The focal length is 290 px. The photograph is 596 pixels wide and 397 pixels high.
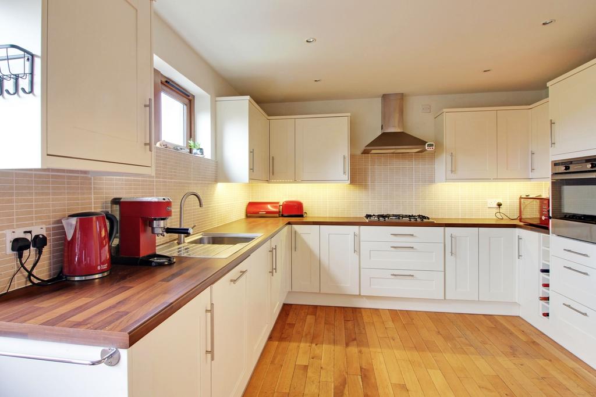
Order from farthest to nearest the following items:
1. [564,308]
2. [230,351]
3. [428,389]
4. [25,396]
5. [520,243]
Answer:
[520,243]
[564,308]
[428,389]
[230,351]
[25,396]

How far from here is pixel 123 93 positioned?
1.10 meters

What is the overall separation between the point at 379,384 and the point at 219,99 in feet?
8.70

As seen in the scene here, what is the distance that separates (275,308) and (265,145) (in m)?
1.79

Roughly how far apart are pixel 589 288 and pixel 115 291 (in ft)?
9.19

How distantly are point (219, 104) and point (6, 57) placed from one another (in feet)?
6.69

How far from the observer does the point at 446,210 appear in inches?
134

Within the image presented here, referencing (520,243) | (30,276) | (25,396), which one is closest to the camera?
(25,396)

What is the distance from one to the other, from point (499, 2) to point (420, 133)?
5.93 ft

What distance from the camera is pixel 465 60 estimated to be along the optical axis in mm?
2508

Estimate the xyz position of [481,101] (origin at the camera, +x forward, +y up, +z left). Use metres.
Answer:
(3.36, 1.14, -2.15)

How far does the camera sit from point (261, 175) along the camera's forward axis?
123 inches

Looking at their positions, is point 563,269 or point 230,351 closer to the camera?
point 230,351

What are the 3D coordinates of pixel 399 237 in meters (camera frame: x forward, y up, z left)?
(2.94, -0.40, -1.04)

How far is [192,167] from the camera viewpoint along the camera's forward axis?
2.30 meters

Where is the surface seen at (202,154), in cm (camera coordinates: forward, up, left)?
(249, 38, 83)

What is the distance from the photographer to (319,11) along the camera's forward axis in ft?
5.95

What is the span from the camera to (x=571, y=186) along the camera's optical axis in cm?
209

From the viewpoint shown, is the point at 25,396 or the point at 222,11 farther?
the point at 222,11

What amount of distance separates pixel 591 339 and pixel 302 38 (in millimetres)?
2916

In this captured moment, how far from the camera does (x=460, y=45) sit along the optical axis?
224cm

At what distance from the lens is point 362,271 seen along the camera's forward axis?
3.00 metres

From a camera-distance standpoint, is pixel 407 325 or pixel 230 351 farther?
pixel 407 325
